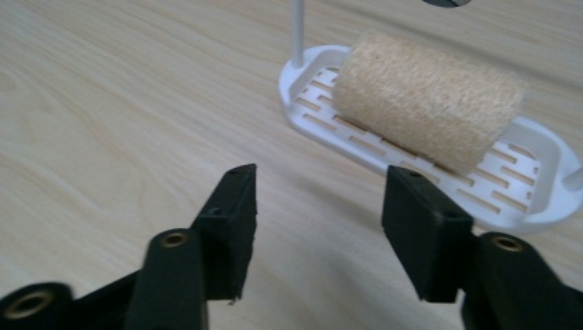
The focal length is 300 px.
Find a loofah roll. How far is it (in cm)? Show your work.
Pixel: (437, 101)
Edges: (345, 59), (503, 131)
Apparent span = √((503 - 345)² + (131 - 59)²) = 174 px
Real span ≈ 7.5 cm
Distance from the camera = focal length · real span / apparent span = 300 · 7.5 / 174 = 12.9 cm
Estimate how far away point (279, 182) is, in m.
0.163
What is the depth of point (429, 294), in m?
0.075
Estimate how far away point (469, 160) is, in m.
0.134
